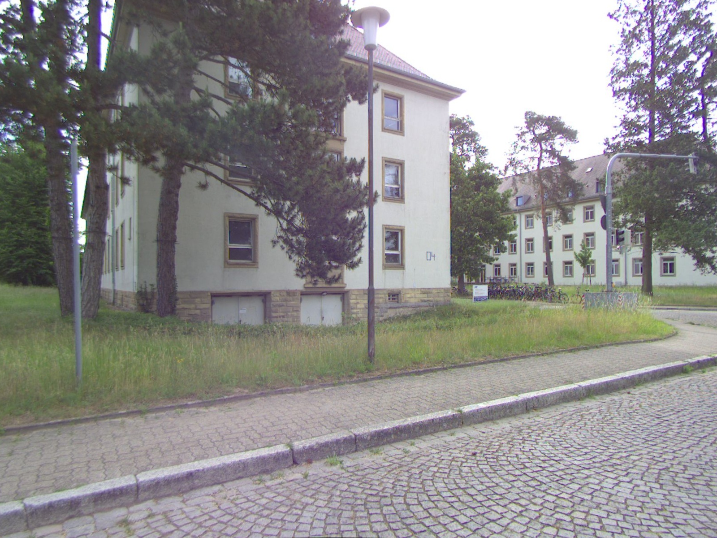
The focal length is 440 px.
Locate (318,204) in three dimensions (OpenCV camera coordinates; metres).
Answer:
(-0.95, -1.44, 10.33)

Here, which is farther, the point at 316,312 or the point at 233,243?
the point at 316,312

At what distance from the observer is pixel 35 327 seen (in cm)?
957

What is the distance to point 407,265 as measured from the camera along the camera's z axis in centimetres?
2428

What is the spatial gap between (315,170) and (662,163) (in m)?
28.1

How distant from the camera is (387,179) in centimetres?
2394

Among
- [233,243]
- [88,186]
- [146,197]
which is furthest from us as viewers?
[233,243]

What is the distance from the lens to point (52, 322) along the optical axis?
30.9ft

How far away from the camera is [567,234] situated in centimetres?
6242

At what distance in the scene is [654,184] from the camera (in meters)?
28.9

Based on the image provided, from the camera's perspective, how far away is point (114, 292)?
2361cm

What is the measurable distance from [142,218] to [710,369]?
17.3 m

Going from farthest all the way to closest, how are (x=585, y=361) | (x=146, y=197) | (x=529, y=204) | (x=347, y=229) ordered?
(x=529, y=204) > (x=146, y=197) > (x=347, y=229) > (x=585, y=361)

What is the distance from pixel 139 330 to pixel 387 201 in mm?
16288

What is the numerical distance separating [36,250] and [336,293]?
35367 millimetres

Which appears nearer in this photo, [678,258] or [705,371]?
[705,371]

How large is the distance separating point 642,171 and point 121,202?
31510mm

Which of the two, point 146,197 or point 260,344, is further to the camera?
point 146,197

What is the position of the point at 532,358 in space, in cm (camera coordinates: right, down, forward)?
(302, 151, 787)

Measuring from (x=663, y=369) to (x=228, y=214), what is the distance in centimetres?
1589

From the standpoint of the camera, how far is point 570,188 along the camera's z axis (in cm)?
5136

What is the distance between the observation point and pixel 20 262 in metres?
38.7

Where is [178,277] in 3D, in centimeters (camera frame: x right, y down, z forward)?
(-727, 34, 1746)
